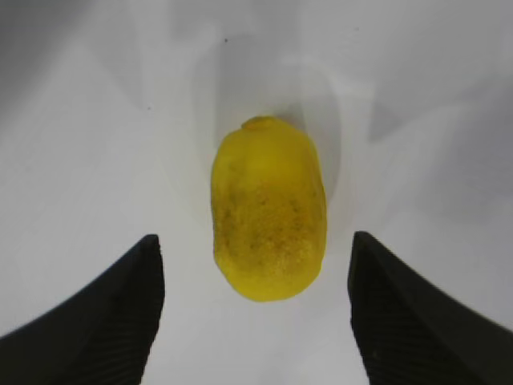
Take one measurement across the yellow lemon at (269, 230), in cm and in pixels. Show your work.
Physical size ≈ 6.4 cm
Edge pixels: (266, 115), (272, 300)
Apparent size = √((272 − 266)² + (300 − 115)²) = 185 px
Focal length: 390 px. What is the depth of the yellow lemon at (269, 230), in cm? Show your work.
Distance from the camera = focal length × physical size / apparent size = 390 × 6.4 / 185 = 13.5 cm
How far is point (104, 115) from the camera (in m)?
0.158
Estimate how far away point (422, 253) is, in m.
0.173
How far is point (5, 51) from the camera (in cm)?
15.2
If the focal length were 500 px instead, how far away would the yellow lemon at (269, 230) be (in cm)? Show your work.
Distance from the camera = focal length × physical size / apparent size = 500 × 6.4 / 185 = 17.3 cm
